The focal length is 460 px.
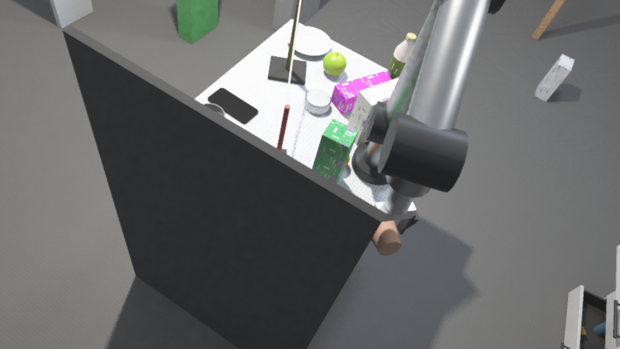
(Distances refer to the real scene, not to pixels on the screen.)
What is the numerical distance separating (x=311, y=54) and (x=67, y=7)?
1566 mm

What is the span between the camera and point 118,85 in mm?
883

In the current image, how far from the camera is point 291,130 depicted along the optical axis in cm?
139.9

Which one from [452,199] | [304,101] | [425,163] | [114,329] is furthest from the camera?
[452,199]

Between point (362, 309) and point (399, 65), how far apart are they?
0.95m

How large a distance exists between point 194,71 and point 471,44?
6.250 feet

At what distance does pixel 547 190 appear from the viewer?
2.38 metres

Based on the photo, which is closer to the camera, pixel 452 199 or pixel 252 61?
pixel 252 61

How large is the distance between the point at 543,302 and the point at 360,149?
1229mm

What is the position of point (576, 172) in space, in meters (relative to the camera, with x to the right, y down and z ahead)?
(1.446, -0.013, 2.497)

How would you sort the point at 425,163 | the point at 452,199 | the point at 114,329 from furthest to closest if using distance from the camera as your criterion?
the point at 452,199, the point at 114,329, the point at 425,163

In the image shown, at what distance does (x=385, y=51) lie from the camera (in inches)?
111.27

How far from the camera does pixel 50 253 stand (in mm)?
1729

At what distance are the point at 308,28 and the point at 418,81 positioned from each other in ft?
3.22

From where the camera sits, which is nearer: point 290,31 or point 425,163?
point 425,163

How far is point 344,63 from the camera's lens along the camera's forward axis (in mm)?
1536

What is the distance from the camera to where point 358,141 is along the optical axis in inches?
55.10

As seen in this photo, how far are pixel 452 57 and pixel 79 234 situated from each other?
1.59 metres

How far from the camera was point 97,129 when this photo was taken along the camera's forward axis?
3.488ft

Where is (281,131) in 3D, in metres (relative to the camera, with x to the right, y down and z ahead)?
(-0.075, -0.112, 1.207)

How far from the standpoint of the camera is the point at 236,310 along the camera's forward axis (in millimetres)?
1384

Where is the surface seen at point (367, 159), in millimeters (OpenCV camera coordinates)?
(165, -42, 1315)
